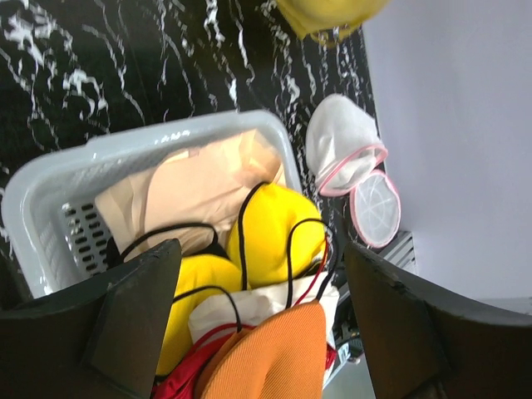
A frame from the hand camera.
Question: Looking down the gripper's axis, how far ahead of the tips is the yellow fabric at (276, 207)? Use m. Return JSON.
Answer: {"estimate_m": 0.115}

